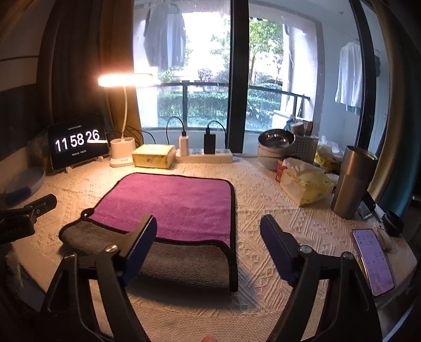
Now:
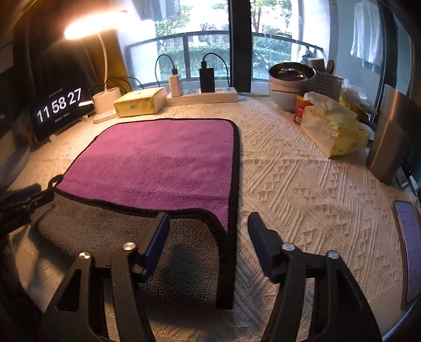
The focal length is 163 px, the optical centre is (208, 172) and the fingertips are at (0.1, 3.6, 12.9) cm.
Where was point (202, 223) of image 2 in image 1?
[217, 247]
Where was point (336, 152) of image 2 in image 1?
[305, 202]
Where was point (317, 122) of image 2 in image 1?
[292, 181]
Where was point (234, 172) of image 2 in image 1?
[232, 219]
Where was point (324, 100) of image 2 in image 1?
[298, 163]
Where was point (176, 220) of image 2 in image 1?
[200, 246]
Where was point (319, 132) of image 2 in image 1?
[292, 188]
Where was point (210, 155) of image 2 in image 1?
[216, 208]
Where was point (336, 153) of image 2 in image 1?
[304, 202]
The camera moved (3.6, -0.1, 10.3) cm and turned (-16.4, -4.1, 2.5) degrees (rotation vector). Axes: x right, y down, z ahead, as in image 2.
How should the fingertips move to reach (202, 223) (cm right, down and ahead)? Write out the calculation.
Same point in image 1: (217, 247)
Lens distortion: too large to triangulate
Estimated depth ≈ 12.8 cm
Right of the camera = (x - centre x) * depth / focal length = (202 - 208) * 12.8 / 163 = -0.5 cm
Down from the camera = (y - centre y) * depth / focal length = (223 - 172) * 12.8 / 163 = 4.0 cm
From the fingertips = (right, down, depth) - fingertips = (-0.5, 4.0, 12.8) - (0.1, 3.6, 12.9) = (-0.6, 0.4, -0.1) cm
Is that point where the fingertips would close? yes
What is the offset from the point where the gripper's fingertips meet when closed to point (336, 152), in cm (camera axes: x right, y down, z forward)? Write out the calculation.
Same point in image 1: (305, 202)
Lens distortion: too large to triangulate
Estimated depth ≈ 19.4 cm
Right of the camera ≈ 20.0 cm
Down from the camera ≈ -3.1 cm
From the fingertips = (right, down, depth) - fingertips = (20.0, -3.1, 19.4) - (0.1, 3.6, 12.9) = (19.9, -6.7, 6.5) cm
Is that point where the fingertips would close? no
